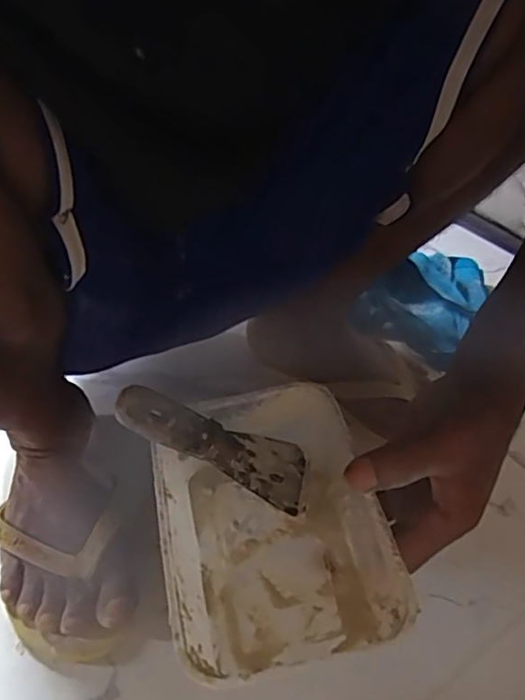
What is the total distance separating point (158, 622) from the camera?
452 mm

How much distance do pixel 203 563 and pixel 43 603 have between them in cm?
16.4

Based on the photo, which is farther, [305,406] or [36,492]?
[36,492]

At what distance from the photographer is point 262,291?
512 millimetres

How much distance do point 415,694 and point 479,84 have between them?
1.338 ft

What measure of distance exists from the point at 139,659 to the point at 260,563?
6.09 inches

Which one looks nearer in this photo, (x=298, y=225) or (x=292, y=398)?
(x=292, y=398)

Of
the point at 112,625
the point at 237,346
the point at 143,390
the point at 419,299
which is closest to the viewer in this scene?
the point at 143,390

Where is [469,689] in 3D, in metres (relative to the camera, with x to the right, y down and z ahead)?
(0.148, 0.242, 0.421)

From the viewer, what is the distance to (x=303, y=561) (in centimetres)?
35.6

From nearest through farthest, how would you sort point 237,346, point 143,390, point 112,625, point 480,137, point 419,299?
1. point 143,390
2. point 480,137
3. point 112,625
4. point 237,346
5. point 419,299

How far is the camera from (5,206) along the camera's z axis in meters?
0.247

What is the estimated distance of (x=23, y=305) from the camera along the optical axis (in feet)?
0.952

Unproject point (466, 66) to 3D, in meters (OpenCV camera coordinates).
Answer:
(0.122, -0.169, 0.362)

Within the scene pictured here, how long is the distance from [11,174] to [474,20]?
0.884 ft

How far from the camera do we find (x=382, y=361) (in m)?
0.601

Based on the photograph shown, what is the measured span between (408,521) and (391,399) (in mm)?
218

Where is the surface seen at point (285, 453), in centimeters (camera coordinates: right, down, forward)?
(1.5, 6.9, 39.9)

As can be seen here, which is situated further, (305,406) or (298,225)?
(298,225)

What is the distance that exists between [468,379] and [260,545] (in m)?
0.164

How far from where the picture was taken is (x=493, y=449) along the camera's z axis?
0.341 metres

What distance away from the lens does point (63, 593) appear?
17.73 inches

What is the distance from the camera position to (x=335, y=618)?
33.2 centimetres
